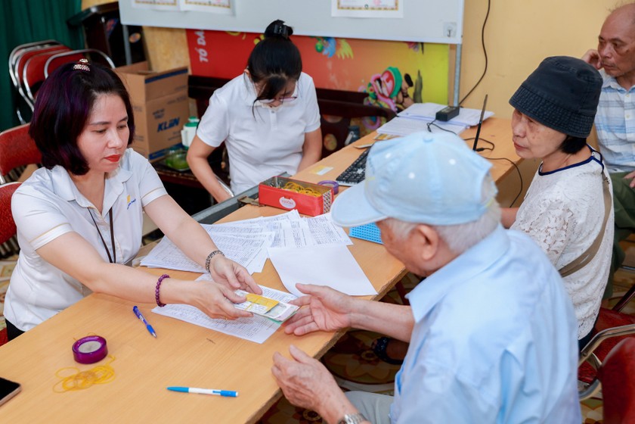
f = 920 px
How much distance lies between the black bucket hat at x=561, y=95 and the cardboard box at x=156, y=107, point to point? (Unit: metres) Number only.
2.30
The pen with blue cap at x=205, y=391 from the woman wearing glasses at x=260, y=119, distance? (Unit: metres) Number only.
1.50
Find the depth of the black bucket hat. (Unit: metres) Number only.
2.28
